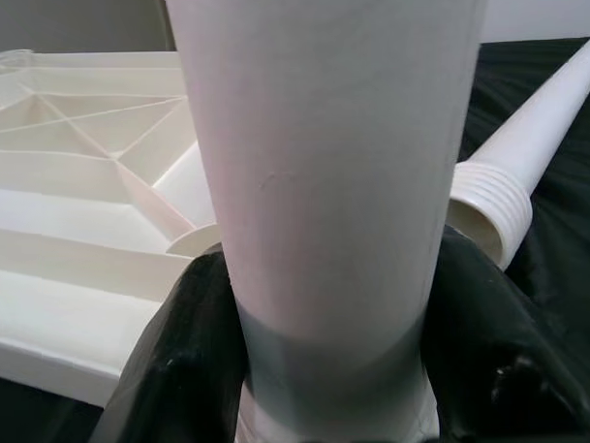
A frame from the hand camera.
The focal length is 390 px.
[request] So how far away from us is the spot at 247,350 in this picture? In centimeters, please. Leave out the unit.
[reply] 7.1
[request] How far back from the lens is the spot at 275,380? In centimeters, please. Leave out the unit.
[reply] 7.0
[request] What's the 3D distance the spot at 439,395 to the spot at 477,262? In centimeters, please. Leave out the unit.
[reply] 2.2
[request] How far from the spot at 123,383 is the spot at 433,385? In centimeters, please. Leave out the unit.
[reply] 4.9
[request] What's the camera's distance to the spot at 123,383? In centimeters, please. Leave out the unit.
[reply] 5.9
[request] distance from camera to the spot at 439,395? In centimeters, please. Leave out the unit.
[reply] 6.4
[request] what is distance of the spot at 307,365 to the camera
In centimeters, please. Leave out the unit.
[reply] 6.5
